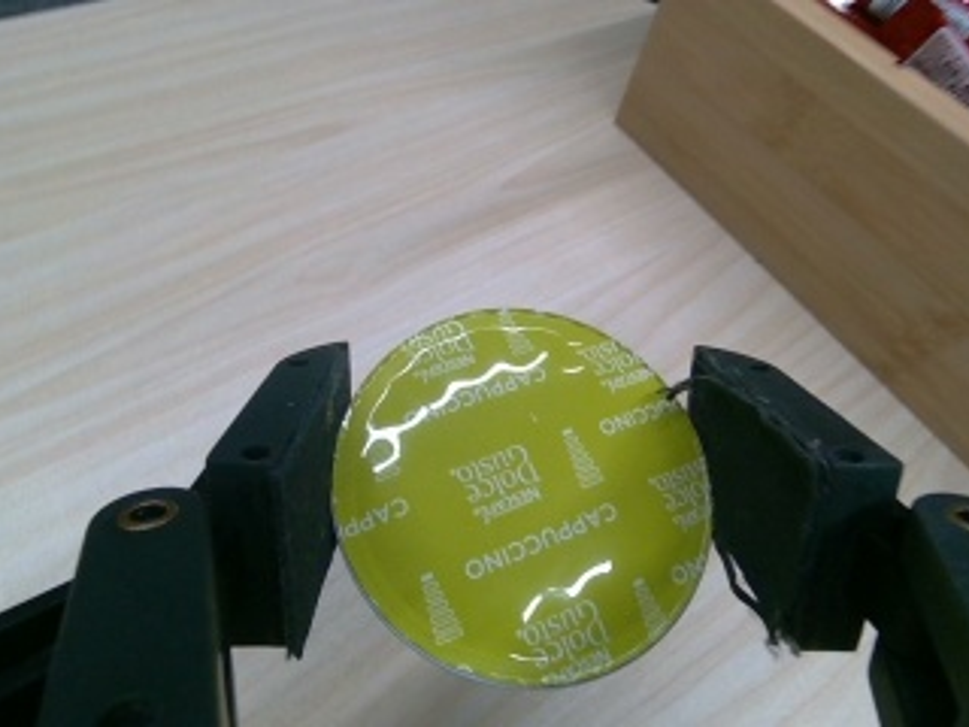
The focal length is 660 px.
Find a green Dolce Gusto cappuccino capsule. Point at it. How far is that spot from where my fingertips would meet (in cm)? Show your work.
Where the fingertips would meet: pixel (526, 401), depth ~ 11.2 cm
Green Dolce Gusto cappuccino capsule: pixel (522, 507), depth ~ 8.3 cm
Ahead = object depth - fingertip depth = 8.3 - 11.2 = -2.9 cm
Right of the fingertips ~ -0.3 cm
Down from the fingertips ~ 1.2 cm
Distance = sqrt(ahead**2 + right**2 + down**2) = sqrt((-2.9)**2 + (-0.3)**2 + 1.2**2) = 3.2 cm
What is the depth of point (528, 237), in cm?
23.2
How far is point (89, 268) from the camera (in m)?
0.202
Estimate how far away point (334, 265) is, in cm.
21.5
